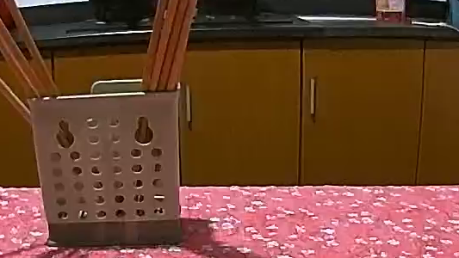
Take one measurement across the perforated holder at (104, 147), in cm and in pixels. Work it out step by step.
Actual size ~ 12.7 cm
Opposite edges: (37, 165), (178, 162)
Size in the image = sqrt((178 - 37)**2 + (165 - 162)**2) = 141 px
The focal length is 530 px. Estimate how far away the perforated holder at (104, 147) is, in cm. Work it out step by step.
Distance from the camera = focal length * actual size / size in the image = 530 * 12.7 / 141 = 47.7 cm
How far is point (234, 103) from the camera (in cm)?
159.5
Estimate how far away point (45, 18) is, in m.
2.001
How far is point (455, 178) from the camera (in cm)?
170.8
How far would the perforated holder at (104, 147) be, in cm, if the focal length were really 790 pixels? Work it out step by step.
Distance from the camera = focal length * actual size / size in the image = 790 * 12.7 / 141 = 71.2 cm
